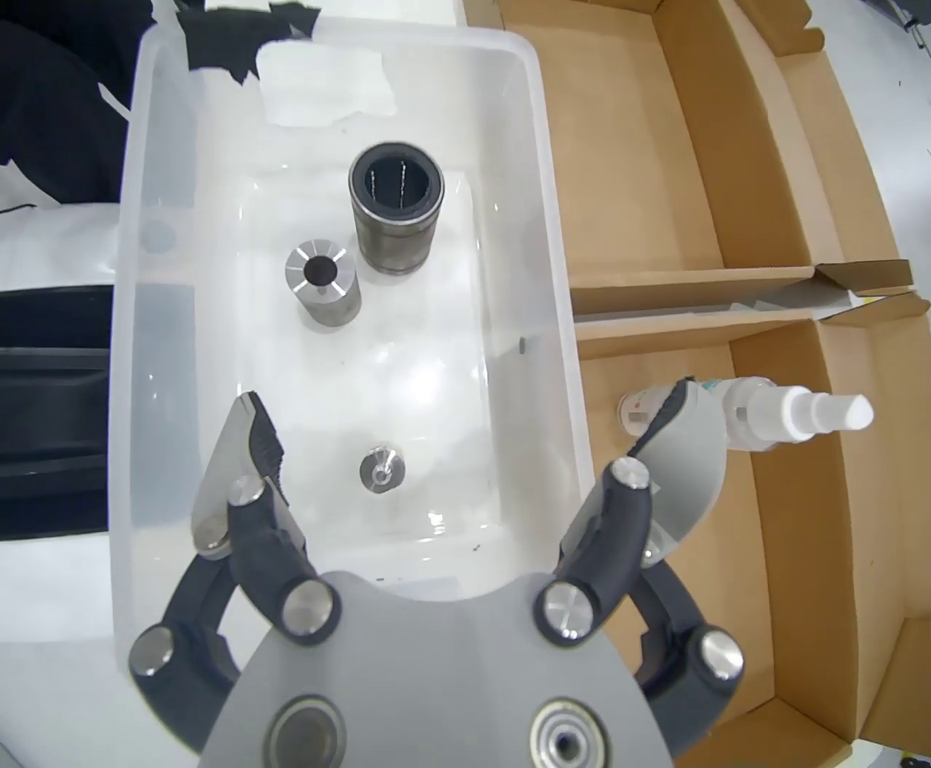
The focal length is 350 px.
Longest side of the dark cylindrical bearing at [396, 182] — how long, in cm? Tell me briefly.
It comes to about 7.8 cm.
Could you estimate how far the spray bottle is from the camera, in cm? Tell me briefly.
Roughly 15.9 cm from the viewpoint.
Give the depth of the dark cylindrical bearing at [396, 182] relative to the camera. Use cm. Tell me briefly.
I'd estimate 20.5 cm.
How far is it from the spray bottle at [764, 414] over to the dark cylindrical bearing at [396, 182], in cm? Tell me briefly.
About 23.4 cm apart.
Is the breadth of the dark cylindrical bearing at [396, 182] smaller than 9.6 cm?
Yes
